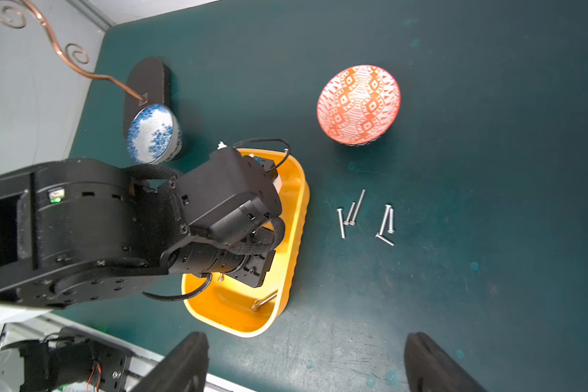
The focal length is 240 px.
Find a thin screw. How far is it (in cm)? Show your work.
Pixel: (352, 222)
Edge pixels: (351, 225), (365, 189)
Apparent size = √((365 − 351)² + (225 − 189)²) = 39 px
True size ≈ 5.7 cm
Distance from the camera = focal length × true size / apparent size = 240 × 5.7 / 39 = 35.1 cm
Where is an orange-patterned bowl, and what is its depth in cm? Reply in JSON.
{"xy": [360, 97], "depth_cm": 39.0}
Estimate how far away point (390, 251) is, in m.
0.345
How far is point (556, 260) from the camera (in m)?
0.286
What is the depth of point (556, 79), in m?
0.327
